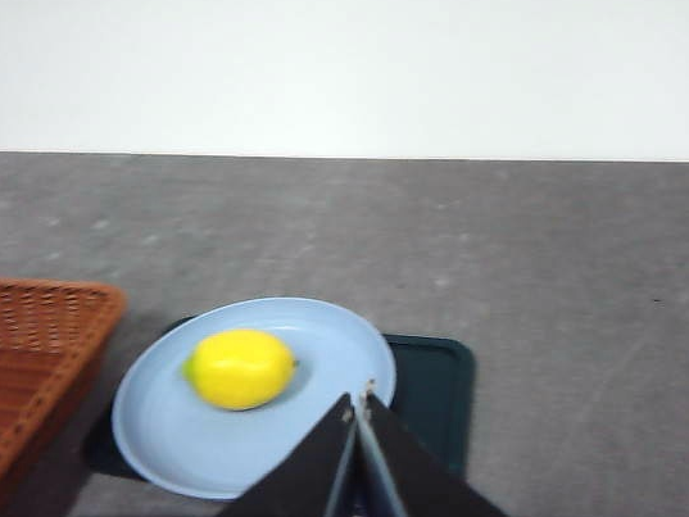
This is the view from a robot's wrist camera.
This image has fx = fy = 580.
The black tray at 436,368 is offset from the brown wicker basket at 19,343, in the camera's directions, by 14 inches right, 1 inch down and 1 inch back.
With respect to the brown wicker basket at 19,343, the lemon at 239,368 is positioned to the right in the frame.
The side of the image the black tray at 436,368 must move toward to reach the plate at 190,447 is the left.
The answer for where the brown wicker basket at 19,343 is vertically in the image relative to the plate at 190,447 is up.
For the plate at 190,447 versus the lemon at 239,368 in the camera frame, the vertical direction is down.
